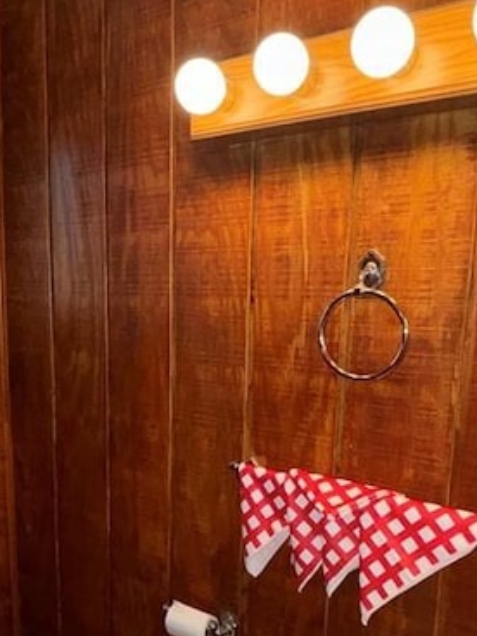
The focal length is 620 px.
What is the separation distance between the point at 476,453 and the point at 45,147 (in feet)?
4.08

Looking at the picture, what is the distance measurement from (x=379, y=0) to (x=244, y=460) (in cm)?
86

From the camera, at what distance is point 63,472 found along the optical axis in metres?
1.60

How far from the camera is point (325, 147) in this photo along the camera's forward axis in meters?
1.18

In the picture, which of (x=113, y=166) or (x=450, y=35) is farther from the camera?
(x=113, y=166)

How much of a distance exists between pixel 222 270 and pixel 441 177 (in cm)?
45

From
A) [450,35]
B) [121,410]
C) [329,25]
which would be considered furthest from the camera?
[121,410]

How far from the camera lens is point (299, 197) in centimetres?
120

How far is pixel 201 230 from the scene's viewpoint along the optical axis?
1.33 m

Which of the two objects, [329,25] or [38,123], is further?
[38,123]

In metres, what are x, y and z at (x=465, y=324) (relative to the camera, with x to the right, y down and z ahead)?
(0.37, 0.02, 1.03)

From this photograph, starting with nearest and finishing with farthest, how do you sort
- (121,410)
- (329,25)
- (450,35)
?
(450,35), (329,25), (121,410)

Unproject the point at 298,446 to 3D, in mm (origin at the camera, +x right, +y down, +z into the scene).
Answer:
(117, 265, 1203)

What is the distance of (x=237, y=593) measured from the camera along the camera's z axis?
1285mm

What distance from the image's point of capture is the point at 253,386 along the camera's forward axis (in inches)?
49.5

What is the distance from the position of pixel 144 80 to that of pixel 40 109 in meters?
0.35

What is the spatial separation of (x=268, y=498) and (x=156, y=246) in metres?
0.60

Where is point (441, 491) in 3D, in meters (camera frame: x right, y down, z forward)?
(0.35, 0.31, 1.05)

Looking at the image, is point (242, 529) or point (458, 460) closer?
point (458, 460)

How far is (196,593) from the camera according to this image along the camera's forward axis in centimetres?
134

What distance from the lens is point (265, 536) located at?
1188mm

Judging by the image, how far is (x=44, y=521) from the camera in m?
1.65

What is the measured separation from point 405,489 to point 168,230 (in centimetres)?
73
